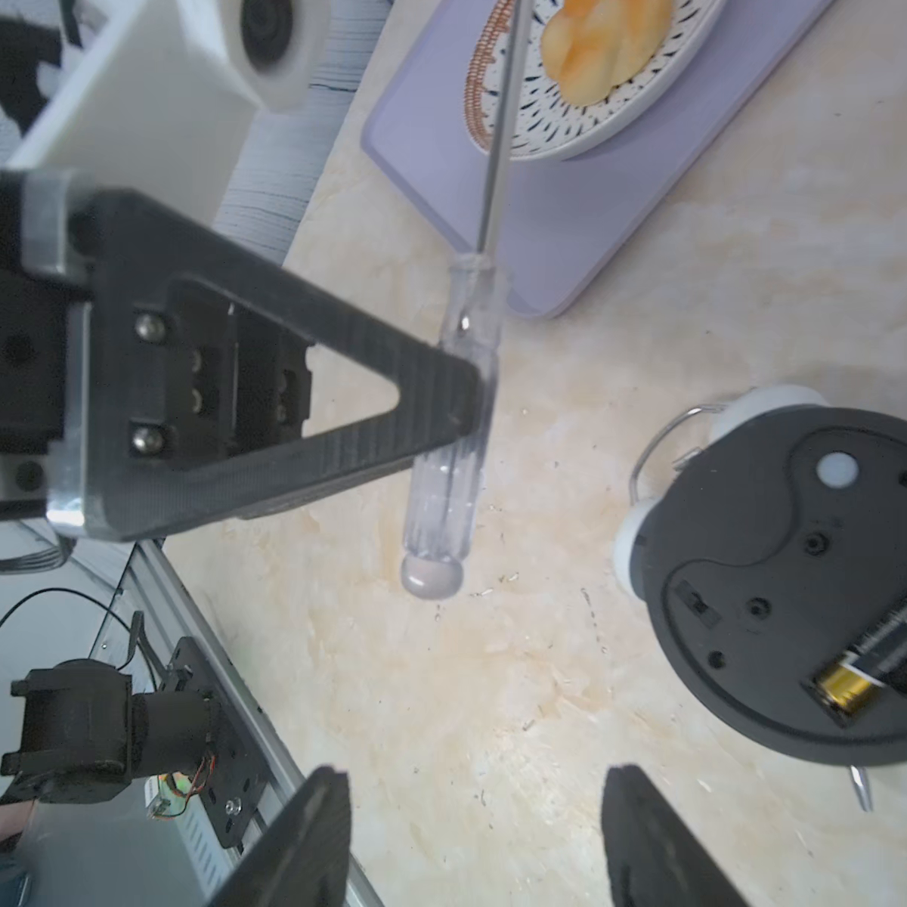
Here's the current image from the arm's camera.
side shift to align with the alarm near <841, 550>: right: 4.8 inches
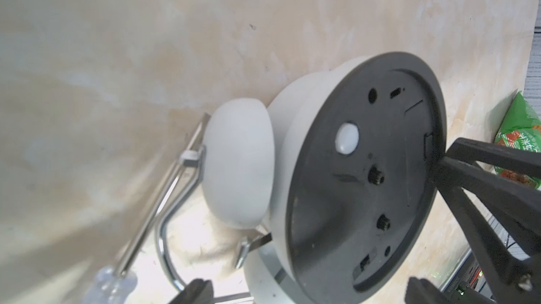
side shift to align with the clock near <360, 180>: right: 1.0 inches
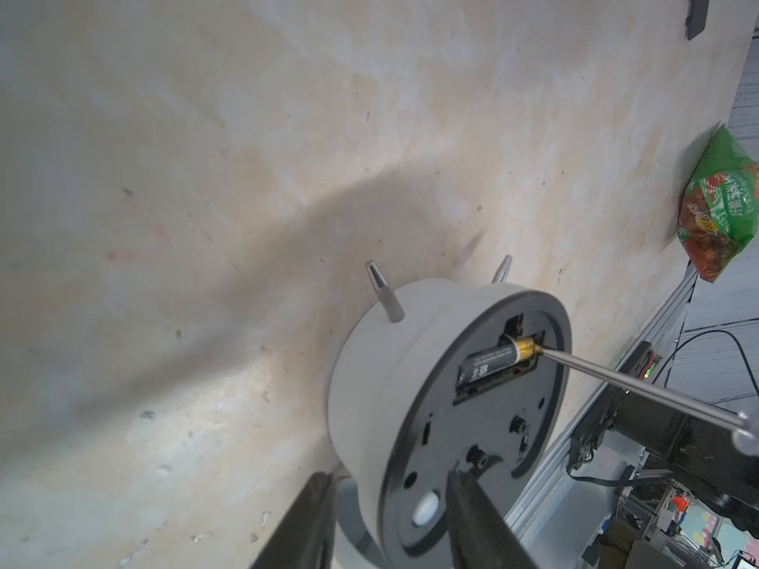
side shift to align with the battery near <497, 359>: right: 1.6 inches
